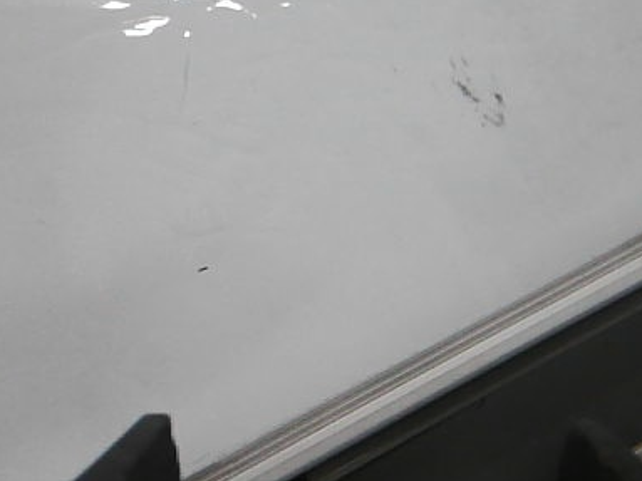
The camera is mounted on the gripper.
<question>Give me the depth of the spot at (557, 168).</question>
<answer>Its depth is about 30.9 cm.</answer>
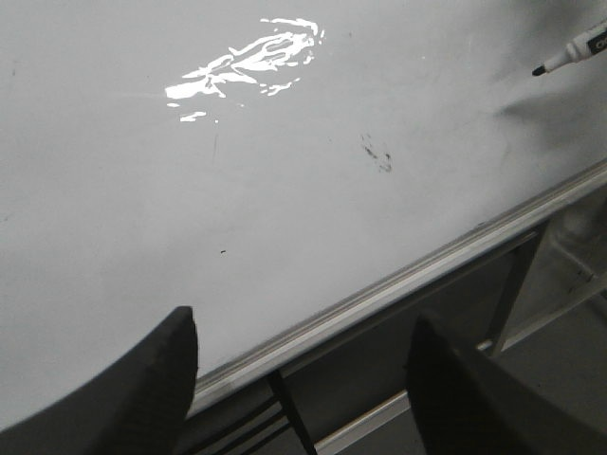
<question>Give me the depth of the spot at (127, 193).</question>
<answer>Its depth is about 25.6 cm.</answer>
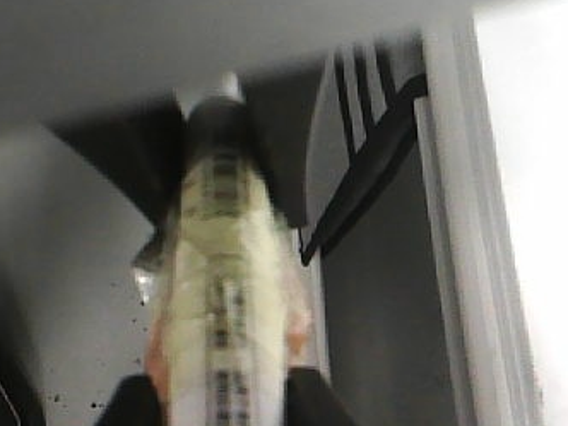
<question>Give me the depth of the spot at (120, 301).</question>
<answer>Its depth is about 108.8 cm.</answer>
